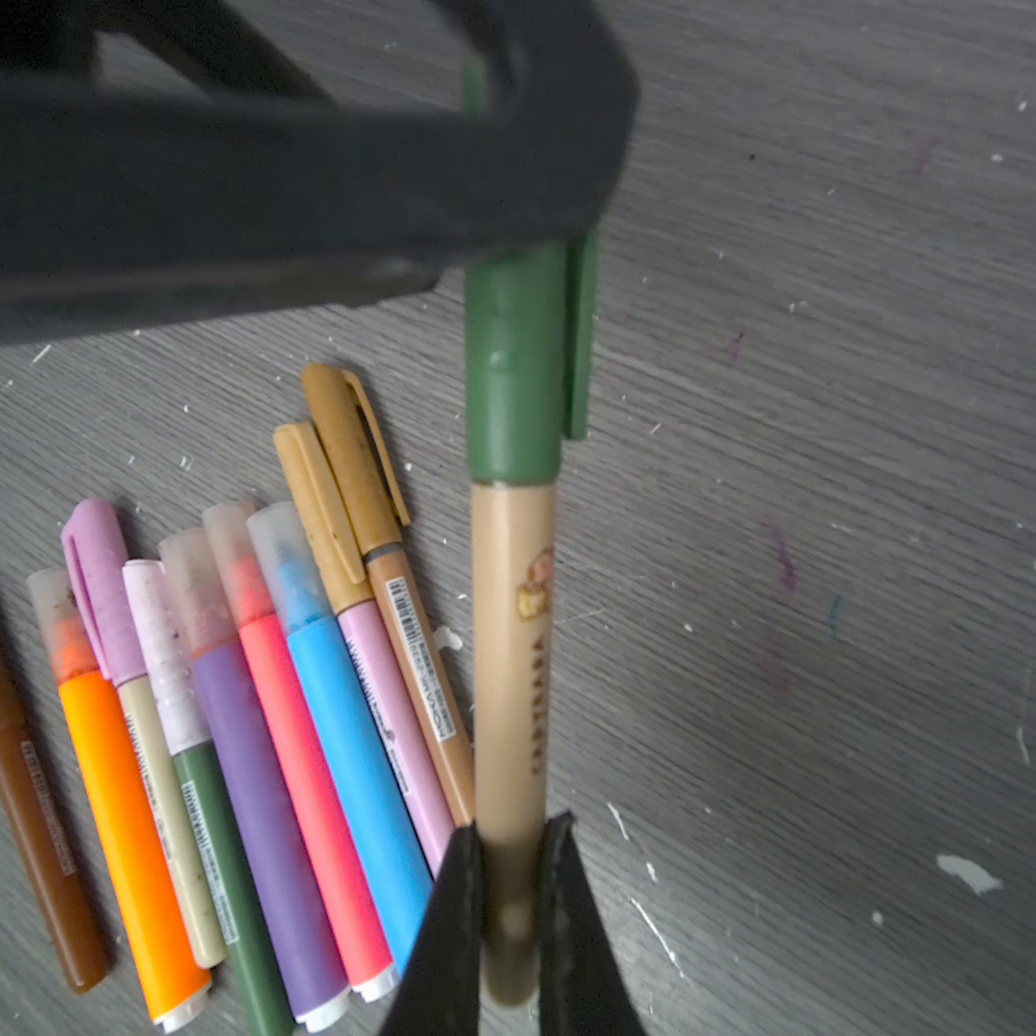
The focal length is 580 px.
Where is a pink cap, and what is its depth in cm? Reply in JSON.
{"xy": [93, 545], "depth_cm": 18.6}
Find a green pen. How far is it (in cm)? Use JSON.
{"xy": [514, 407], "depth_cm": 7.1}
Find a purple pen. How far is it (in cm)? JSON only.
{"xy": [295, 912], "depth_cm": 15.6}
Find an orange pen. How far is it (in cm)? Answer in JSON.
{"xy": [174, 980], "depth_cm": 16.2}
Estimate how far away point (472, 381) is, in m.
0.07
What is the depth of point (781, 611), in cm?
14.8
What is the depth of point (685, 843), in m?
0.15
